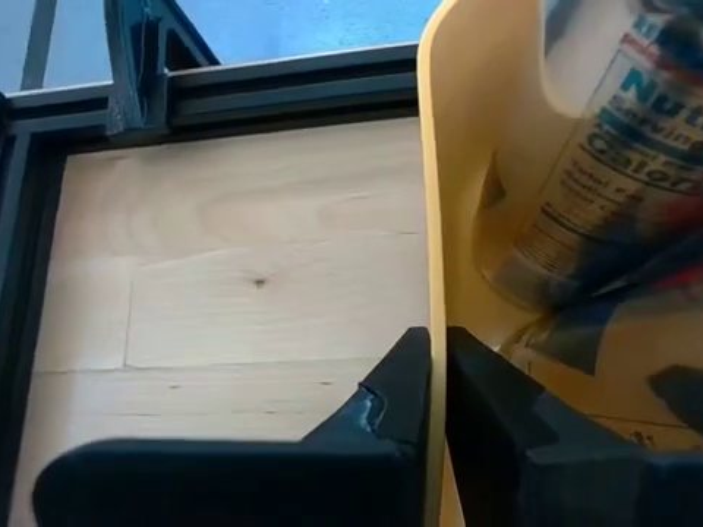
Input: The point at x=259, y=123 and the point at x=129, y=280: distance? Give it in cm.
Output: 8.3 centimetres.
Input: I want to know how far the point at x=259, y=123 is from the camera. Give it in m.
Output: 0.199 metres.
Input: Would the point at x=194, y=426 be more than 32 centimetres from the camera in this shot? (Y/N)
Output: N.
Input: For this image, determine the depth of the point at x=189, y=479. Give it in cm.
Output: 3.5 centimetres.
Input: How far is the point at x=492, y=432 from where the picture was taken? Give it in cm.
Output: 6.4 centimetres.
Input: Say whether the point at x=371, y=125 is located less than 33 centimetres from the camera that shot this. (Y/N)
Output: Y.
